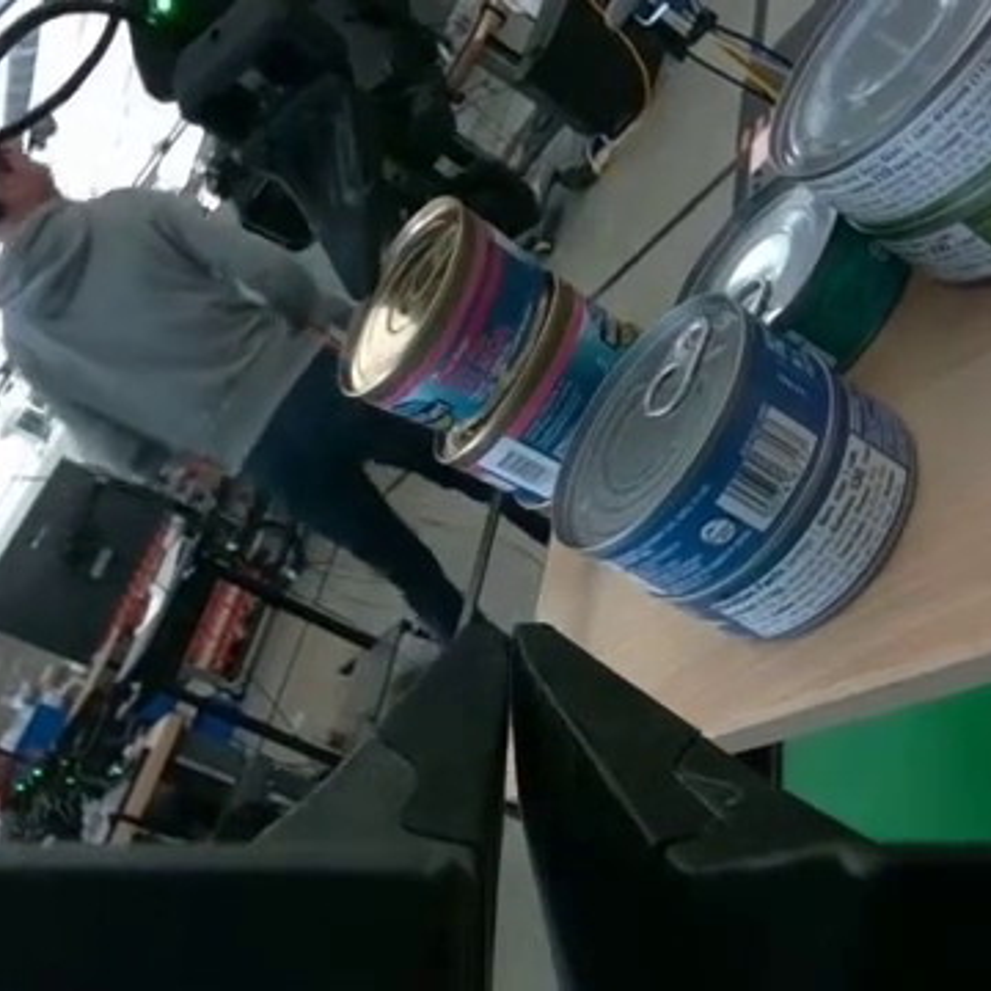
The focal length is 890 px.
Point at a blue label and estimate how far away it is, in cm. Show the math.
Pixel: (708, 535)
Endpoints: (670, 595), (817, 359)
Size in pixels = √((817 − 670)² + (595 − 359)²) = 278 px
Real size ≈ 7.4 cm
Distance from the camera = focal length × real size ÷ size in pixels = 890 × 7.4 ÷ 278 = 23.7 cm
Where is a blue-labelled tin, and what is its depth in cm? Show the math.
Pixel: (697, 455)
Endpoints: (626, 571), (767, 334)
Size in pixels = √((767 − 626)² + (571 − 334)²) = 276 px
Real size ≈ 7.2 cm
Distance from the camera = focal length × real size ÷ size in pixels = 890 × 7.2 ÷ 276 = 23.2 cm
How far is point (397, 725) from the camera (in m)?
0.076
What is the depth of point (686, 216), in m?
3.159
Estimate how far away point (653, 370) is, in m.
0.270
